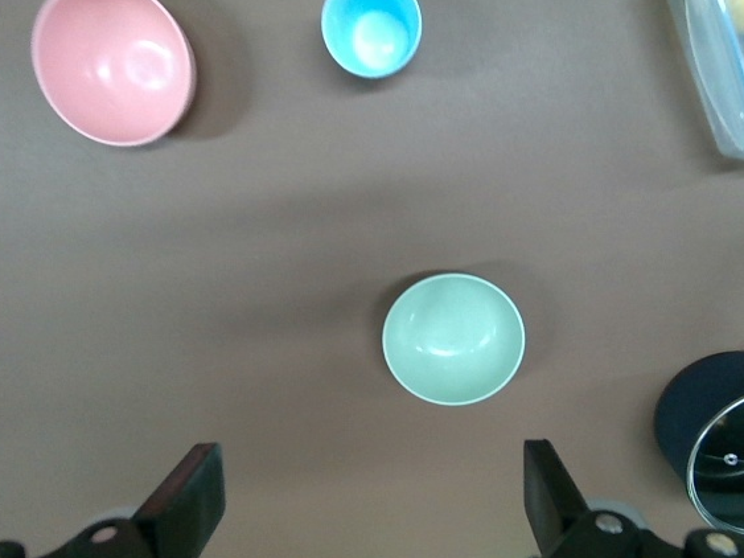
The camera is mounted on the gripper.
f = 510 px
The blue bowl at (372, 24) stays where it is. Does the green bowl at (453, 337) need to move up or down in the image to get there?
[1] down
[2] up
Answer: [2]
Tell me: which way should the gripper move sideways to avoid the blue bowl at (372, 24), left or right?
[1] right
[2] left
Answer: [1]
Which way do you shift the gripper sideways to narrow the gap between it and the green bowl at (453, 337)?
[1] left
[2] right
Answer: [2]
